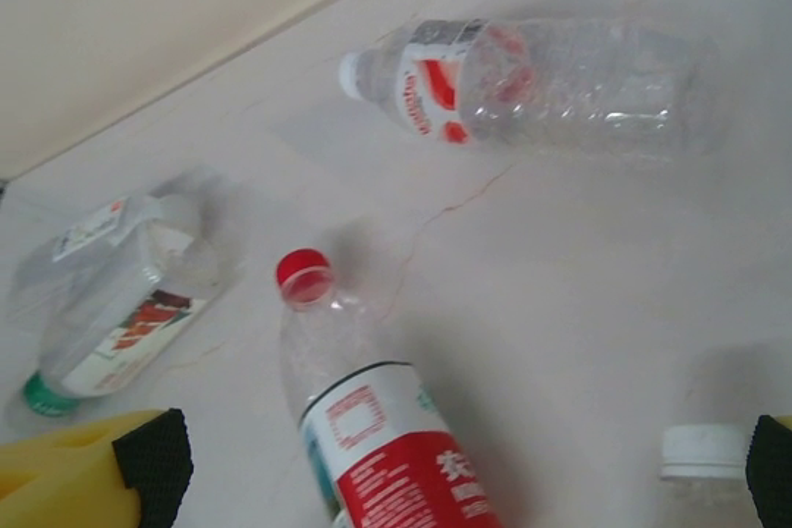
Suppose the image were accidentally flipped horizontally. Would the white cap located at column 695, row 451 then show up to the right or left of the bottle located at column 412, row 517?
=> Left
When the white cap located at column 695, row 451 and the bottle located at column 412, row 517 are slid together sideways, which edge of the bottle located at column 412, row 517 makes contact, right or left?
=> Right
